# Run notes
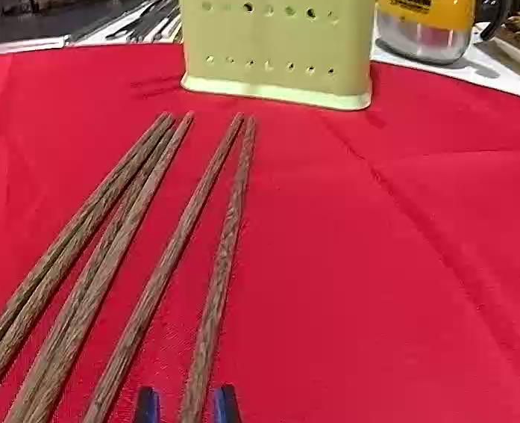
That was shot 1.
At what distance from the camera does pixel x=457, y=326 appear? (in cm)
16.7 cm
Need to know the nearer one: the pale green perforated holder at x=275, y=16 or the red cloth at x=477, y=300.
the red cloth
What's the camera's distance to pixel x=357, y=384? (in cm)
14.5 cm
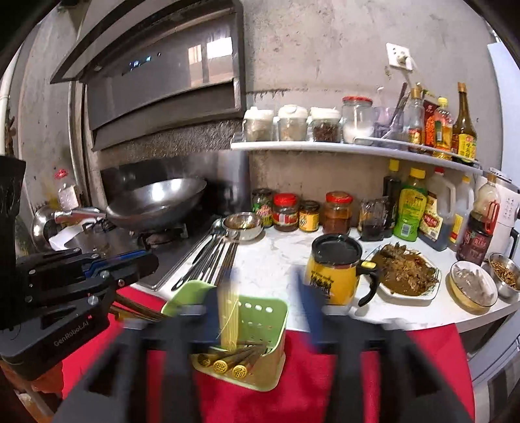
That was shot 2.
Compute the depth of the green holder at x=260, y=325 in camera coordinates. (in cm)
25.4 cm
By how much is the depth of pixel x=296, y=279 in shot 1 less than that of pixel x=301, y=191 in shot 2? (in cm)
46.8 cm
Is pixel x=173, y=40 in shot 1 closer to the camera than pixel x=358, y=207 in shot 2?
yes
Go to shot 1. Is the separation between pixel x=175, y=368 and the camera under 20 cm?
yes
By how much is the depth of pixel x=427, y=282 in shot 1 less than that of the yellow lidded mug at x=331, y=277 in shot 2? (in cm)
10.5 cm
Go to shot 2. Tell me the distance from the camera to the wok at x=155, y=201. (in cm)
68.6 cm
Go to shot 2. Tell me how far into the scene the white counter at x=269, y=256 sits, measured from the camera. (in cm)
53.4 cm
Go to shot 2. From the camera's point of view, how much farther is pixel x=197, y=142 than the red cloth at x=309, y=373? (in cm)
42.9 cm
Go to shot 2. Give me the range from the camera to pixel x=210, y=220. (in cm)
72.5 cm
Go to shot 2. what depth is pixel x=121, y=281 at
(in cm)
10.9 cm
